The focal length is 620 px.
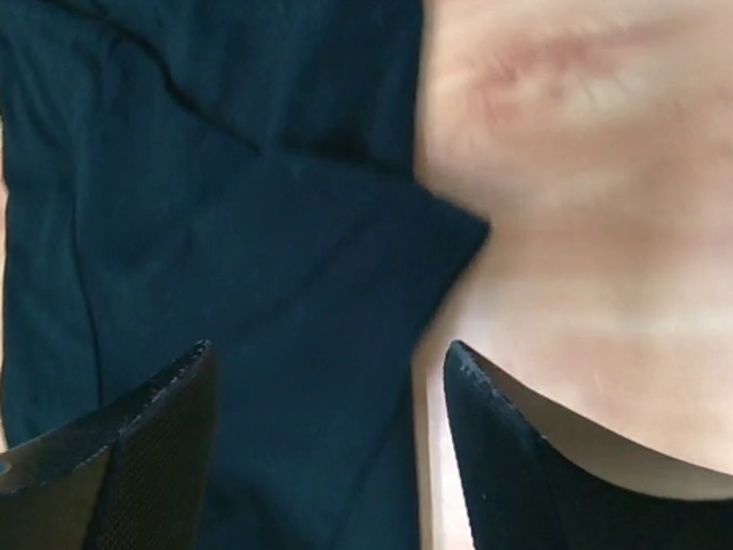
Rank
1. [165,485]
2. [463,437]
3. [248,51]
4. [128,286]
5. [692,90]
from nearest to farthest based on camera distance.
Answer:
1. [165,485]
2. [463,437]
3. [692,90]
4. [248,51]
5. [128,286]

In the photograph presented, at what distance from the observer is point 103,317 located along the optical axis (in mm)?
269

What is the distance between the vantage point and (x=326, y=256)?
0.22 m

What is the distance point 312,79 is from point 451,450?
0.450 feet

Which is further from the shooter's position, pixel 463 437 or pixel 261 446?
pixel 261 446

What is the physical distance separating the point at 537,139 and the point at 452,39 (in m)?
0.04

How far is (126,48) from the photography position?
0.25m

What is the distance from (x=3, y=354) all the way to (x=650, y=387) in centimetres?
27.8

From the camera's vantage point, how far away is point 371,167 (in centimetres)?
21.0

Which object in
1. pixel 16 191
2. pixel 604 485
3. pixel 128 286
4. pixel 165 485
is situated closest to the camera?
pixel 604 485

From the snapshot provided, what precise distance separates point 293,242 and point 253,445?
3.21 inches

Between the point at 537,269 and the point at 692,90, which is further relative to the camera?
the point at 537,269

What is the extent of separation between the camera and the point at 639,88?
17.9 centimetres

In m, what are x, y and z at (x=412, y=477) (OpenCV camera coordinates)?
(0.016, 0.072, 0.219)

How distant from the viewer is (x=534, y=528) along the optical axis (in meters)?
0.09

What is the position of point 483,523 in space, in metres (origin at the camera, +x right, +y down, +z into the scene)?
(0.022, 0.047, 0.116)

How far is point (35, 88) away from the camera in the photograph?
0.907 feet

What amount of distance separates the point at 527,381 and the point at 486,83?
96 mm

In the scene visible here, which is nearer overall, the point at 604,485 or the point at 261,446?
the point at 604,485

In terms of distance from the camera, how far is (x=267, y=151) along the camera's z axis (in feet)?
0.74

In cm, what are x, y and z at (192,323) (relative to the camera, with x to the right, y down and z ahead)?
(-7.1, 2.0, 24.9)

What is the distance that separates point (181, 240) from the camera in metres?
0.25

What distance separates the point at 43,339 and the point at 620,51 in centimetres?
26.3
